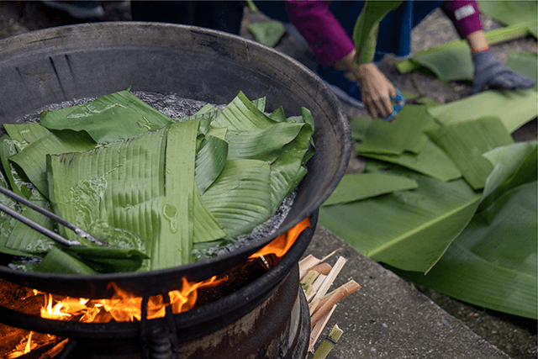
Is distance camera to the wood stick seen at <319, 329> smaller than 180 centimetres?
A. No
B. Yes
B
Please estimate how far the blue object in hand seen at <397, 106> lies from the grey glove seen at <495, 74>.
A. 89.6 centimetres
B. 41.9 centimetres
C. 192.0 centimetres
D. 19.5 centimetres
B
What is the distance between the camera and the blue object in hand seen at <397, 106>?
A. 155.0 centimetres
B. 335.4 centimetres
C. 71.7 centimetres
A
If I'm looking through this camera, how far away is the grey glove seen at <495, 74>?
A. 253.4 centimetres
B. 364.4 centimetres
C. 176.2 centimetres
C
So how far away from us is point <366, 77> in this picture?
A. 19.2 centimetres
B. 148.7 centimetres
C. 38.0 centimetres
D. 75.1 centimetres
B
